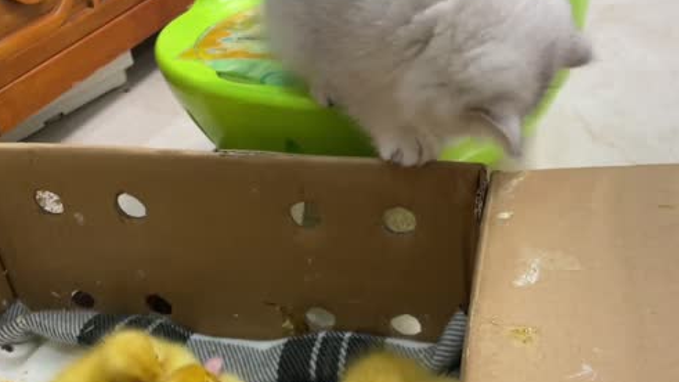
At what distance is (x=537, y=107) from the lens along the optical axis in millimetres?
844

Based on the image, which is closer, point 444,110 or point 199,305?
point 444,110

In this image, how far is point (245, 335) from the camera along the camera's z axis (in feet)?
3.18

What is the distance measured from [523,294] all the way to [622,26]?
1248 mm

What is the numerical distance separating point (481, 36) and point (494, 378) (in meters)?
0.33

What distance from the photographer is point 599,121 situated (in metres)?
1.44

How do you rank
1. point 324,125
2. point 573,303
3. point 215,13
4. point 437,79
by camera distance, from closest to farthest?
point 573,303, point 437,79, point 324,125, point 215,13

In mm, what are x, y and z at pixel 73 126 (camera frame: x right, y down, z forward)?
(-487, -118, 1563)

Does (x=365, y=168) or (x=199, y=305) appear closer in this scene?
(x=365, y=168)

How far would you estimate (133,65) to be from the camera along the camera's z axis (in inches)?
69.5

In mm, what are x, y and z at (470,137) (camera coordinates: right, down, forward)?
(135, -55, 870)

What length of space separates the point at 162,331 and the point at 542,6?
534 mm

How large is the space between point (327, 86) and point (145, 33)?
0.82 m

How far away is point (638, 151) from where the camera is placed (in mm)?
1350

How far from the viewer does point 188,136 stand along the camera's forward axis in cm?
149

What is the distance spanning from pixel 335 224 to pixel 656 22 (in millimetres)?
1158

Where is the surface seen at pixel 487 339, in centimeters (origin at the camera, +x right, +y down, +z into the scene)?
(10, 10, 59)

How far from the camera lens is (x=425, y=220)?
81 centimetres

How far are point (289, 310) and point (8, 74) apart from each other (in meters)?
0.70

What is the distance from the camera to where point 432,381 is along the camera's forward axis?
802 millimetres

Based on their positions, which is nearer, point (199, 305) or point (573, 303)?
point (573, 303)

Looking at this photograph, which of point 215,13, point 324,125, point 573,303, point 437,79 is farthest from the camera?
point 215,13

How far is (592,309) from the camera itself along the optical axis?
61cm
